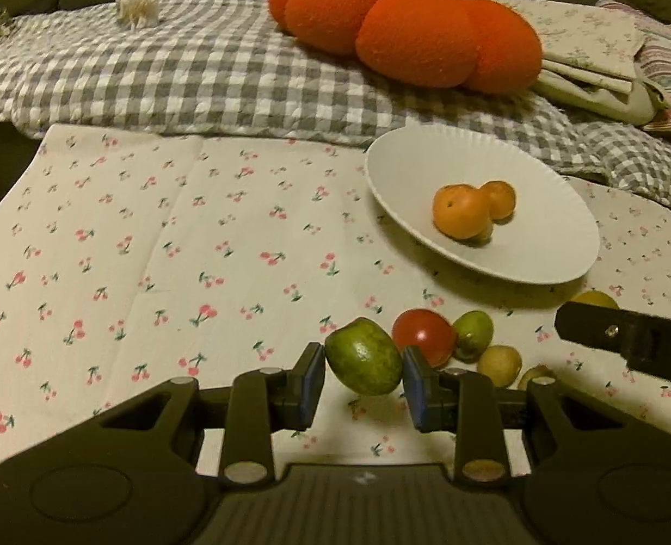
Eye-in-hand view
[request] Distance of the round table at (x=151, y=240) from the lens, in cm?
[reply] 27.7 centimetres
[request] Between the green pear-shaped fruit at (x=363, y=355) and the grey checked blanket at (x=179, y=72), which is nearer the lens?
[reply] the green pear-shaped fruit
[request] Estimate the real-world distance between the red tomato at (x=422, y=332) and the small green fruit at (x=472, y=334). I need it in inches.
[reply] 1.5 inches
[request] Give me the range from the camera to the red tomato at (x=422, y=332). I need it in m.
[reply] 0.221 metres
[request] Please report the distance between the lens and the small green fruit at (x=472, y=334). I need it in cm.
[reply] 23.5 centimetres
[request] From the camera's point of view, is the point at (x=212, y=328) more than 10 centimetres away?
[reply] yes
